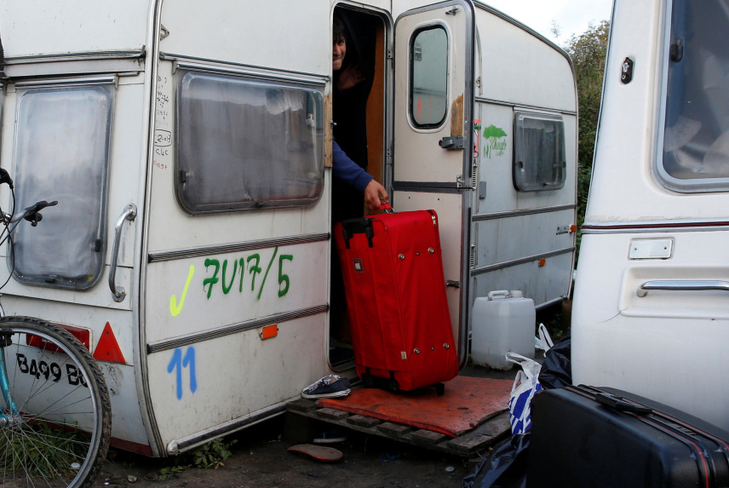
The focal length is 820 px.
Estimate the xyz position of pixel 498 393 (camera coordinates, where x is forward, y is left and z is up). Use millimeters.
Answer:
(4982, -800, -897)

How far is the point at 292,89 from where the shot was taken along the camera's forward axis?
14.8 feet

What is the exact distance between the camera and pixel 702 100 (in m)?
2.49

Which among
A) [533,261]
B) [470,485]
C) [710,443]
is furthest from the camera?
[533,261]

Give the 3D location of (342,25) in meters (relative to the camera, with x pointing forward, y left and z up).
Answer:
(5.48, 0.15, 1.46)

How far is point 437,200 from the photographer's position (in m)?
5.20

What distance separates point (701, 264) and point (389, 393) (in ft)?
8.91

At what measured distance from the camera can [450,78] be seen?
5.05 metres

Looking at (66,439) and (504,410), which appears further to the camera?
(504,410)

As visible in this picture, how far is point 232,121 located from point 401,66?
60.9 inches

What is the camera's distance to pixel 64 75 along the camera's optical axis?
154 inches

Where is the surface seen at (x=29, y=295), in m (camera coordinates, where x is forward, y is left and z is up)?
(4.09, 1.71, -0.27)

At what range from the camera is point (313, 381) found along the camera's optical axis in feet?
15.8

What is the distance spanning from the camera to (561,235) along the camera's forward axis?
7710 millimetres

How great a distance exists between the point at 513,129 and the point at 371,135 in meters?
1.41

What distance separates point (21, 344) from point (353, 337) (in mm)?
1828

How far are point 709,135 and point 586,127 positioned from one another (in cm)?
1023

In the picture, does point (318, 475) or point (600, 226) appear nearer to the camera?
point (600, 226)

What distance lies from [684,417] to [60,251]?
2.93 m

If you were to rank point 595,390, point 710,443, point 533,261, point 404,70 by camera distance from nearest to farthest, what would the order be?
point 710,443, point 595,390, point 404,70, point 533,261

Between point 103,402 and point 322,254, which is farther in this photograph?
point 322,254

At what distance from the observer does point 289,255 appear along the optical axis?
458 centimetres

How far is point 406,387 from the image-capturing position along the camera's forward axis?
4.65 m
